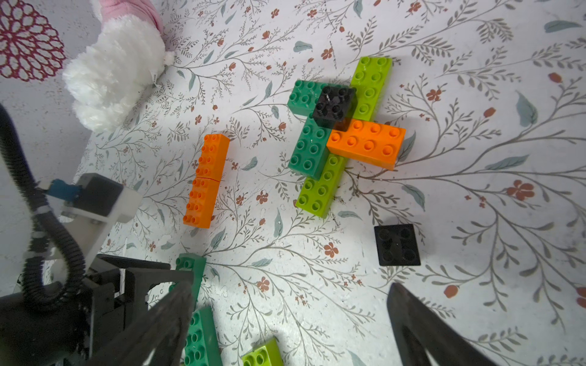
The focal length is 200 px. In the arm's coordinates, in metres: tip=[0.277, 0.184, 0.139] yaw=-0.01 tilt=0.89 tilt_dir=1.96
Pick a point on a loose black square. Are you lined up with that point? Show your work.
Loose black square: pixel (398, 244)
Where the gripper would land, going straight down: (347, 273)
Error right in the picture ≈ 0.049 m
Error up in the picture ≈ 0.025 m
Picture right, in the arm's axes = (cos(yaw), sin(yaw)) = (cos(-0.01), sin(-0.01)) = (1.000, -0.010)
Picture up, in the arm's axes = (-sin(yaw), cos(yaw)) = (0.010, 1.000)
Move = error right × picture right + error up × picture up = 0.049 × (1.000, -0.010) + 0.025 × (0.010, 1.000) = (0.049, 0.025) m
New position = tip + move = (0.277, 0.184) + (0.049, 0.025) = (0.326, 0.209) m
Length of the move = √(0.049² + 0.025²) = 0.055 m
Lined up (within 0.02 m)? 0.055 ≥ 0.02, so no
